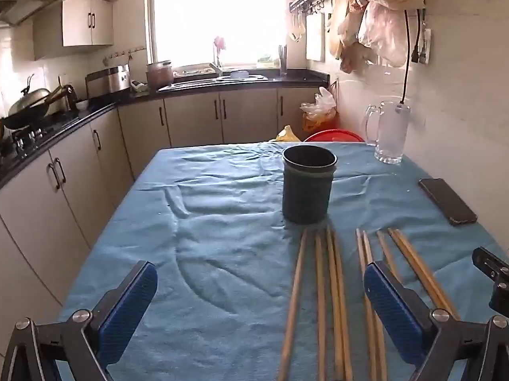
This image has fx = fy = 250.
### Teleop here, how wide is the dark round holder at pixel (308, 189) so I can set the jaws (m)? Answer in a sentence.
My estimate is 0.073 m.

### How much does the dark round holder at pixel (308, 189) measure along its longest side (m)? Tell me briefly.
Roughly 0.127 m at its longest.

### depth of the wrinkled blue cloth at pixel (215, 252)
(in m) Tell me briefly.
Around 0.327 m.

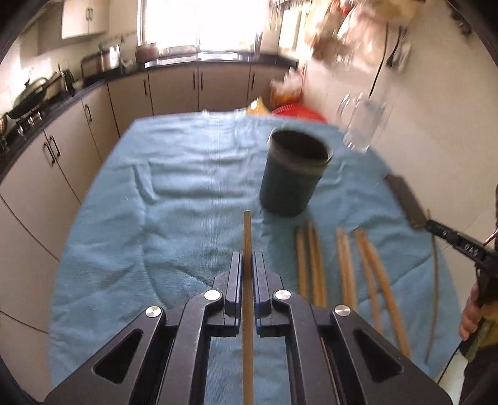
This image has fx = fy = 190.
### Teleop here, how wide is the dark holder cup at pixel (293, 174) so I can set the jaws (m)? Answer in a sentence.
My estimate is 0.072 m.

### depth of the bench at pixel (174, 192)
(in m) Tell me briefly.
Around 0.281 m.

